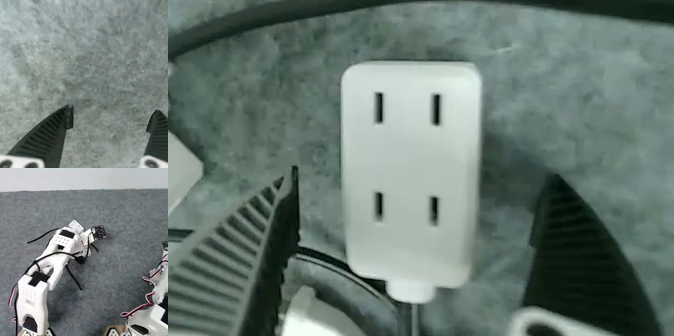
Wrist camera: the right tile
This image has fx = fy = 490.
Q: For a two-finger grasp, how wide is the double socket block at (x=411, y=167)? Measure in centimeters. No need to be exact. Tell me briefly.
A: The width of the double socket block at (x=411, y=167) is 3 cm.
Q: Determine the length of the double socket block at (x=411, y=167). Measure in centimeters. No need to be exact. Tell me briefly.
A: In real life, the double socket block at (x=411, y=167) is about 6 cm long.
